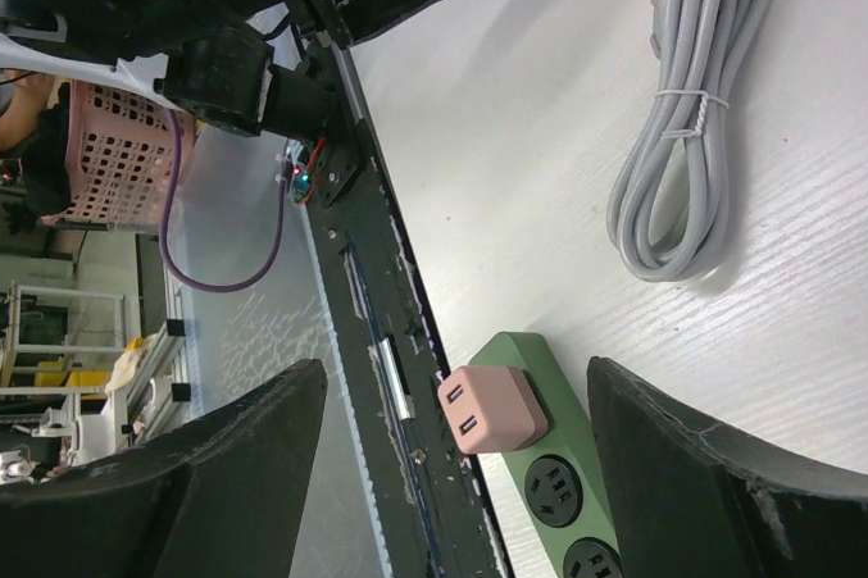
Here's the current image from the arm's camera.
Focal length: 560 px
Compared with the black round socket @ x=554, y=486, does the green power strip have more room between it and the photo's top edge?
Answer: No
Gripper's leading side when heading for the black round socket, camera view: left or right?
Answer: Right
